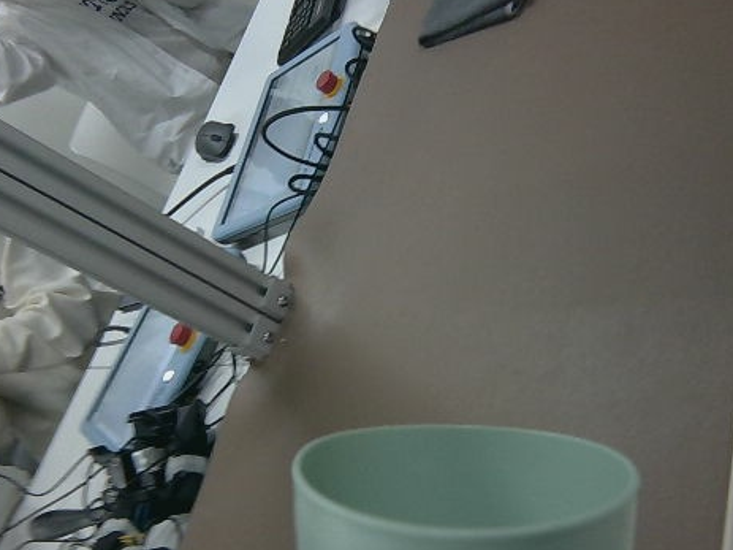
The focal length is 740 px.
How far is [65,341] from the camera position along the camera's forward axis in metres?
1.330

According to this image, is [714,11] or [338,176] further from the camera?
[338,176]

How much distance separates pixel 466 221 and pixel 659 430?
218 millimetres

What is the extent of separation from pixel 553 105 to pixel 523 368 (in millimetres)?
194

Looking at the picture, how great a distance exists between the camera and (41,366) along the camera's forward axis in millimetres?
1326

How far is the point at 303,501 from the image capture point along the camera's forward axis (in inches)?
5.32

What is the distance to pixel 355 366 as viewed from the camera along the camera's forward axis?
1.703ft

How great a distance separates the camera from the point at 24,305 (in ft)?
4.347

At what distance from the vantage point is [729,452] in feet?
0.977

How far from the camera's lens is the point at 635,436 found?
333 mm

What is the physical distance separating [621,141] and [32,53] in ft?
5.033

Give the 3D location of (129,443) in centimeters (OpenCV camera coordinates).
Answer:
(-26.8, 19.0, 84.6)

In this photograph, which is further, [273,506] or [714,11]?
[273,506]

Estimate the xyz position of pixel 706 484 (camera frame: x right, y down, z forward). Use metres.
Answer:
(0.142, 0.088, 0.299)

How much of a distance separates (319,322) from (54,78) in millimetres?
1369

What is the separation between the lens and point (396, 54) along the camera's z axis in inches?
27.86

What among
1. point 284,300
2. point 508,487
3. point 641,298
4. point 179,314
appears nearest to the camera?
point 508,487

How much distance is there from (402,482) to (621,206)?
11.42 inches

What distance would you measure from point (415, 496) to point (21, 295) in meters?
1.324

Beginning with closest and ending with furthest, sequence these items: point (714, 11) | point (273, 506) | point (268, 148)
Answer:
point (714, 11) → point (273, 506) → point (268, 148)

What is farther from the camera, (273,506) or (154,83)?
(154,83)

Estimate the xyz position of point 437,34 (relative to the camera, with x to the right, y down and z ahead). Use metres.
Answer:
(0.062, -0.210, 0.645)

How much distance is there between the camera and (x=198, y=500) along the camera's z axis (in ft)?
1.922
